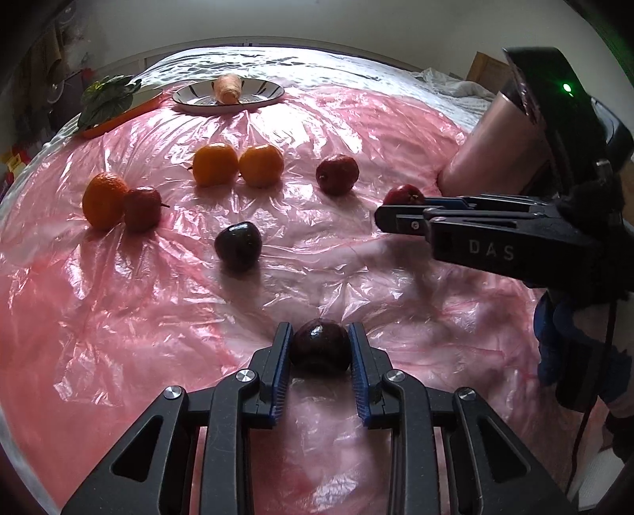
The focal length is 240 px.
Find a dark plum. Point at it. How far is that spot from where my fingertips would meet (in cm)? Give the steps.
Where the fingertips would meet: at (317, 330), depth ≈ 13.1 cm
Dark plum: at (320, 350), depth ≈ 10.3 cm
Ahead = object depth − fingertip depth = 10.3 − 13.1 = -2.8 cm
Right of the fingertips ≈ 0.1 cm
Down from the fingertips ≈ 0.2 cm
Straight-line distance = √(ahead² + right² + down²) = √((-2.8)² + 0.1² + 0.2²) = 2.8 cm
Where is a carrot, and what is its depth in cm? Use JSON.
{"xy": [228, 88], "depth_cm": 24.5}
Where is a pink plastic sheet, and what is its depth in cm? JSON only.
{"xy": [119, 317], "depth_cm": 10.0}
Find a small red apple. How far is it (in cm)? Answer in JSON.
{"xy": [142, 208], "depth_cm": 13.5}
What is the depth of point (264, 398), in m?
0.070
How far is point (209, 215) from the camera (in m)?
0.159
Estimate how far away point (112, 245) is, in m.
0.126
